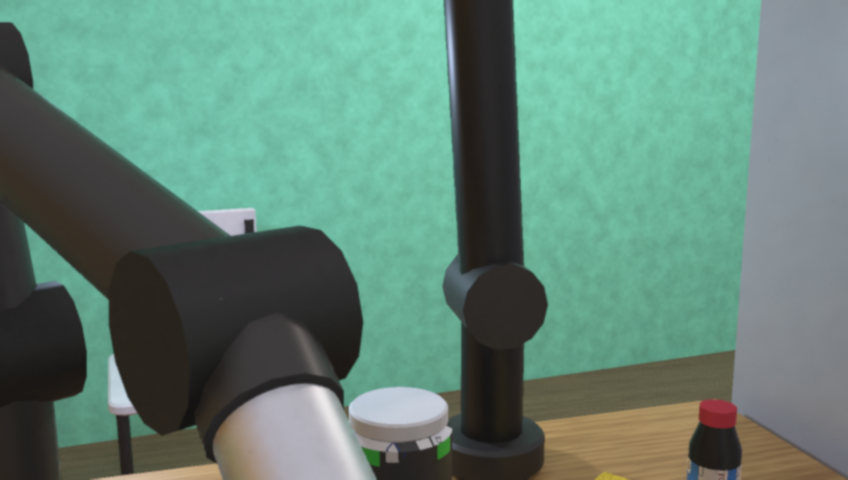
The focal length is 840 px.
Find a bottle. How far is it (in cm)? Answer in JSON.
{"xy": [715, 443], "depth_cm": 69.2}
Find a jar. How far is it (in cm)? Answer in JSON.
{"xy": [404, 433], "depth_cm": 63.2}
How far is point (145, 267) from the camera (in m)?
0.412
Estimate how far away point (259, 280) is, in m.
0.424
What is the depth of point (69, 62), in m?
2.619
